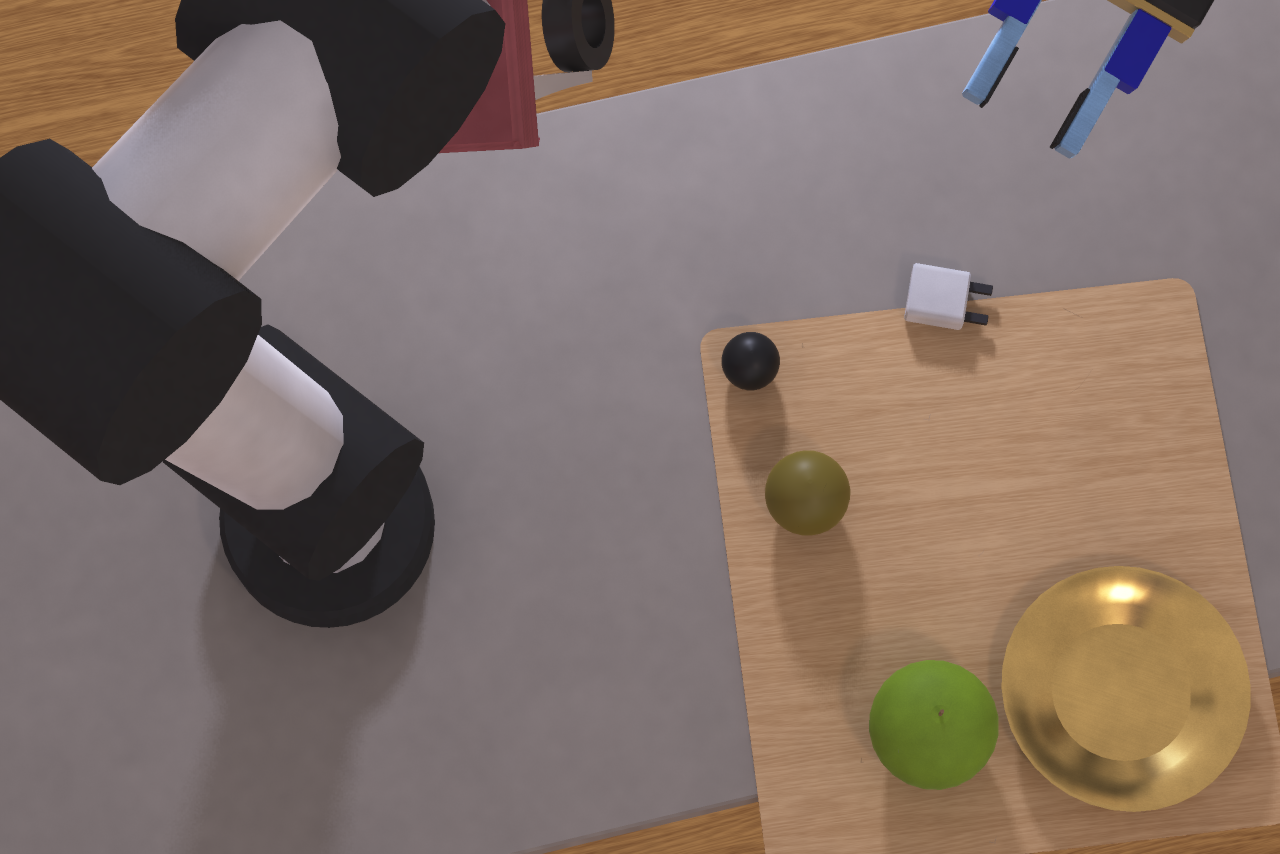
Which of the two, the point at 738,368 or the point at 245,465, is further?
the point at 738,368

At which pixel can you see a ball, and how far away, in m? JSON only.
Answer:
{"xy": [750, 361], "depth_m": 1.645}

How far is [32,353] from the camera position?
1049 mm

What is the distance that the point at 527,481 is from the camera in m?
1.664

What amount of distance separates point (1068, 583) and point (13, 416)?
2.372 feet

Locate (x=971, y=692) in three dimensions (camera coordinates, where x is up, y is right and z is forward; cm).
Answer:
(-16.8, 20.9, 154.9)

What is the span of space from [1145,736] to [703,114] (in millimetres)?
530

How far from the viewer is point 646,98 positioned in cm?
174.5

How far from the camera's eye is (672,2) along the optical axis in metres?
2.771

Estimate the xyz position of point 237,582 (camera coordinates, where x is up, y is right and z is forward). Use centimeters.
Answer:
(-10.4, -27.0, 164.5)

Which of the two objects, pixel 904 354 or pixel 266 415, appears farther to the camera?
pixel 904 354

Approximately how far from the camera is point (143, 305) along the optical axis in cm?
104.4

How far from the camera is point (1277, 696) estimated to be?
2.539 m

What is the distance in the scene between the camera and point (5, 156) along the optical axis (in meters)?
1.071

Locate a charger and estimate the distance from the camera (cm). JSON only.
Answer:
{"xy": [942, 297], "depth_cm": 167.8}

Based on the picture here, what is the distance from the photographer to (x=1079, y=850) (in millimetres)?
2495

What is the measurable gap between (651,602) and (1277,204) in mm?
524

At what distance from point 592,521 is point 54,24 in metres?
1.378

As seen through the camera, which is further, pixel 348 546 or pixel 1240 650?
pixel 1240 650
